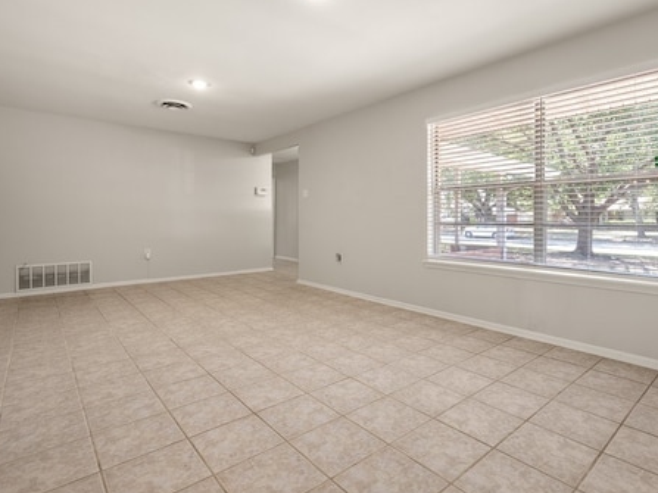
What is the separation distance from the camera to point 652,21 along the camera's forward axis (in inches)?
92.0

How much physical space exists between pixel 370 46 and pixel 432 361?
101 inches

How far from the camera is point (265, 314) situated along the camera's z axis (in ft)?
13.8

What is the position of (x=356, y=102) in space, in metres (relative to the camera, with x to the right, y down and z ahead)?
(0.36, -1.81, 4.57)

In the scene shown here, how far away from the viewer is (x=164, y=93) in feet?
14.5

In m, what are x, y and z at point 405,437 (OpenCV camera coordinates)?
(0.38, 0.92, 1.85)

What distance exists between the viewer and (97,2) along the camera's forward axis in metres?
2.55

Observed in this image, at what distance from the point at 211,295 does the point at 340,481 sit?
4036 millimetres

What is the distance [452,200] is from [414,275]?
0.94 metres

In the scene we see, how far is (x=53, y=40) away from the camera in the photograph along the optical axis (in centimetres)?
313

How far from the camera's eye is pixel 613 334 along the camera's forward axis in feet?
8.78

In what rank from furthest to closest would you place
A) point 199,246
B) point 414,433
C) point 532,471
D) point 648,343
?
point 199,246, point 648,343, point 414,433, point 532,471

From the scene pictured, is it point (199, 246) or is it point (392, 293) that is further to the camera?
point (199, 246)

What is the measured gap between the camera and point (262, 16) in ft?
8.68

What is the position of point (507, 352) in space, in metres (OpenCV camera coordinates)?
(1.40, 0.82, 2.88)

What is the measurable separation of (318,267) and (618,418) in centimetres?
418

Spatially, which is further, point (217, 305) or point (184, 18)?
point (217, 305)

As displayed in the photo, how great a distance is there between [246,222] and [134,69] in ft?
12.2

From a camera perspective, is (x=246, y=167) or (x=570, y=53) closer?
(x=570, y=53)

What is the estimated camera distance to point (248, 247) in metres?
7.26

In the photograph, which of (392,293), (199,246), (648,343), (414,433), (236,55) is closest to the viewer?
(414,433)

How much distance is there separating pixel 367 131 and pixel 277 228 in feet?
16.8

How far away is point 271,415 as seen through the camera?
210cm
